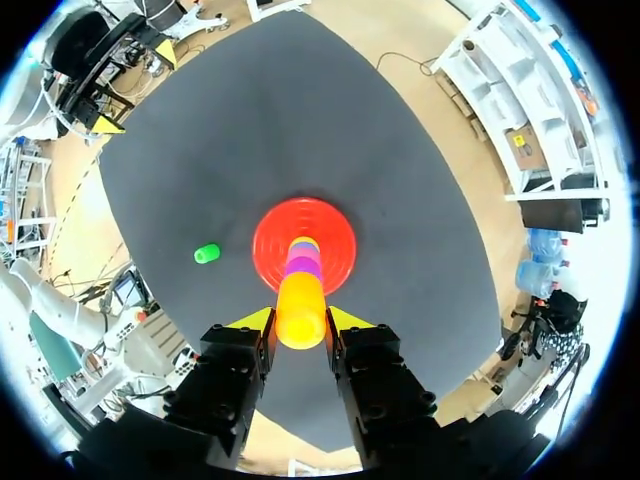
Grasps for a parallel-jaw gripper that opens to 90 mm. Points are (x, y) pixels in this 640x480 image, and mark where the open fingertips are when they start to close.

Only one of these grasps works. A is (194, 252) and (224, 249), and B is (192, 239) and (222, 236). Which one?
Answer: A

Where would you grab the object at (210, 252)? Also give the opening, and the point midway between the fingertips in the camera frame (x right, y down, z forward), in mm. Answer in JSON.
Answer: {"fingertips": [[204, 240], [214, 265]], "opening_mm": 45, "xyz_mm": [-168, 32, 333]}

